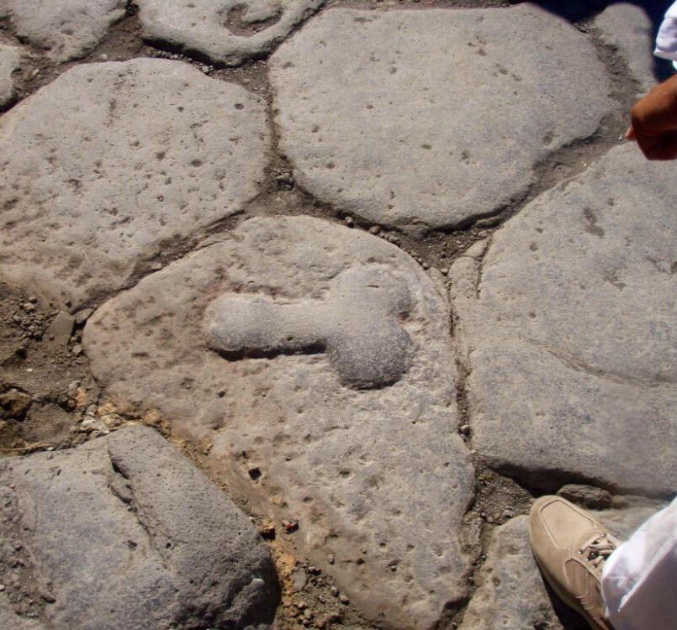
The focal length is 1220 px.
Grasp planning: width of the carved phallic symbol? Roughly is fine. Spell it out. fifteen centimetres
Compute the real length of the large paving stone at (x=431, y=107). Roughly is fine. Spell it out. fifty-six centimetres
Check the length of the carved phallic symbol. Roughly is fine. Spell it out. thirty centimetres
Quick check: how far is the large paving stone at (x=431, y=107) from the carved phallic symbol at (x=324, y=328)? Roughly is fine. Spell it out. forty-nine centimetres
